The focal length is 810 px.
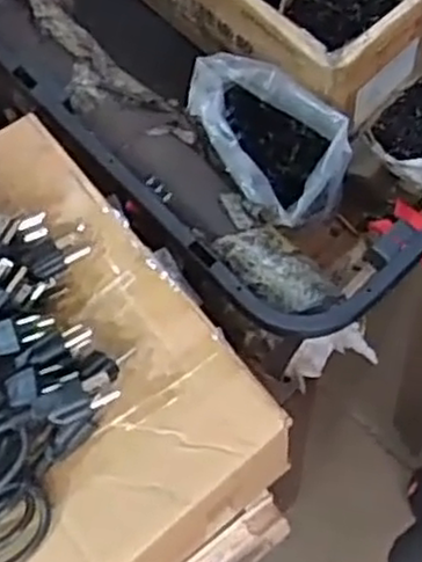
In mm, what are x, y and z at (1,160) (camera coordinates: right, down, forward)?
(-169, -99, 672)

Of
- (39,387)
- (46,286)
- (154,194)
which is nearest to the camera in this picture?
(39,387)

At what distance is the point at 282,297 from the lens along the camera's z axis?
2.263 feet

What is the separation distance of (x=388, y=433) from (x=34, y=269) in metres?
1.009

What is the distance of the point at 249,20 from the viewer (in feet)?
2.663

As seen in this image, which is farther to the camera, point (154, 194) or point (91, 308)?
point (154, 194)

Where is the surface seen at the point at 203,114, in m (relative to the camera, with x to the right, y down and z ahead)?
(-0.008, -0.164, 0.795)

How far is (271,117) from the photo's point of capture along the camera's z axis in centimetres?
85.0

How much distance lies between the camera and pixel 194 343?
0.613 m

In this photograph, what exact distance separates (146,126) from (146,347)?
0.235 metres

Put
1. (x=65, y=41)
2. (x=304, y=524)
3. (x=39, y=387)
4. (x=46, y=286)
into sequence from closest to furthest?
(x=39, y=387) < (x=46, y=286) < (x=65, y=41) < (x=304, y=524)

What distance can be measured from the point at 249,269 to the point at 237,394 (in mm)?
136

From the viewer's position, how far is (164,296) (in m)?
0.624

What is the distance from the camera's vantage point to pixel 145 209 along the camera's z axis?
0.693 m

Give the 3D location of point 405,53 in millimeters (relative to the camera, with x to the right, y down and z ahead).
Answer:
(208, -244, 845)

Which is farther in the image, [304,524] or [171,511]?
[304,524]

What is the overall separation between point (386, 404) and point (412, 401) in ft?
0.156

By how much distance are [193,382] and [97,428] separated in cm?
7.4

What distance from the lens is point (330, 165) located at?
2.588 ft

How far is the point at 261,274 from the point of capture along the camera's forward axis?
2.283 feet

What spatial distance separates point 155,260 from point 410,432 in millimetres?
984

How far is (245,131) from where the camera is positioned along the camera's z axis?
0.856 m

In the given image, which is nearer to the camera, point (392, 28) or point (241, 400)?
point (241, 400)
